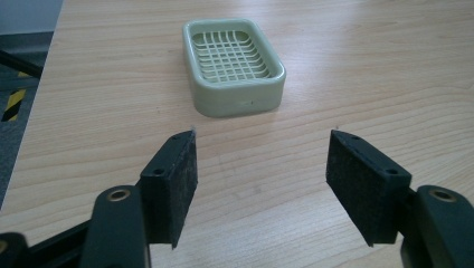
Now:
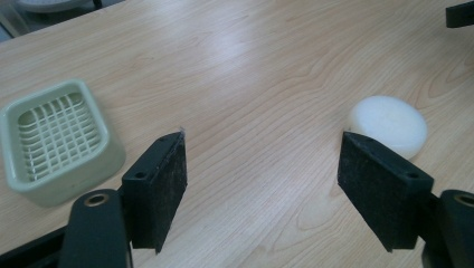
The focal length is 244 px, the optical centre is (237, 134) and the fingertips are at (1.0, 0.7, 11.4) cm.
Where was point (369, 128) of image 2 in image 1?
out of view
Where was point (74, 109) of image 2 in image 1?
[239, 45]
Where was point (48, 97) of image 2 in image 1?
[220, 27]
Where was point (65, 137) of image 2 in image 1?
[232, 63]
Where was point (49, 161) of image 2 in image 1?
[219, 77]
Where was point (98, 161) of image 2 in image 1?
[265, 89]
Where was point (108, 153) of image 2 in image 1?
[274, 88]
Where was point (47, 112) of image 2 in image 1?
[214, 39]
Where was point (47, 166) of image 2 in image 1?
[217, 79]
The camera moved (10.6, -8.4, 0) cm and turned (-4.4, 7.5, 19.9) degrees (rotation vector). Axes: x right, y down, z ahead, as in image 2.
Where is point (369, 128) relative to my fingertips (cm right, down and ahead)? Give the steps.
Same point in image 1: out of view, so can't triangulate
Depth ≈ 21.1 cm
Right of the camera ≈ 11.6 cm
Down from the camera ≈ -0.5 cm
From the fingertips = (right, down, depth) - fingertips = (11.6, -0.5, 21.1) - (1.0, 0.7, 11.4) = (10.6, -1.2, 9.7) cm
Between the fingers? no
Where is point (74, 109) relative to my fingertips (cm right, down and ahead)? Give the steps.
Same point in image 1: (239, 45)
Lens distortion: small
Without the rotation = (239, 45) rotated by (4.4, -7.5, -19.9) degrees = (172, 32)
Shift in x = 172 - 74 = 98 px
Pixels from centre = 172 - 237 = -65 px
Depth = (focal length * move right - pixels from centre * move ahead) / shift = (244 * 10.6 - (-65) * 0) / 98 = (2586.4 - 0) / 98 = 2586.4 / 98 = 26.4 cm
Right of the camera ≈ -17.8 cm
Down from the camera ≈ -2.7 cm
From the fingertips = (right, down, depth) - fingertips = (-17.8, -2.7, 26.4) - (1.0, 0.7, 11.4) = (-18.8, -3.4, 15.0) cm
Between the fingers? no
